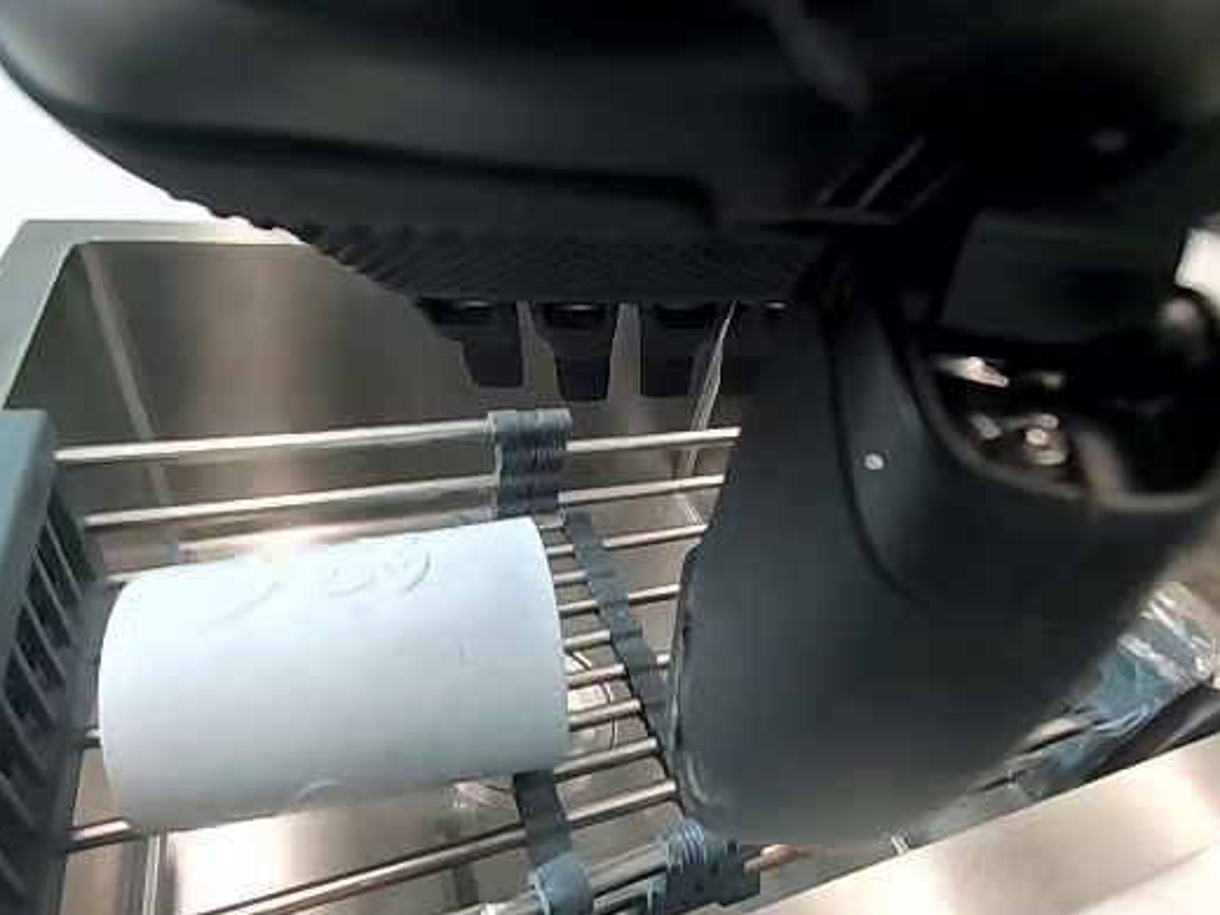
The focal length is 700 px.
Question: To pick up the cup, how wide is it across? Report lengths in cm. Just the number.
Answer: 7

Question: distance from camera to the cup? Report lengths in cm. Just the number.
Answer: 19

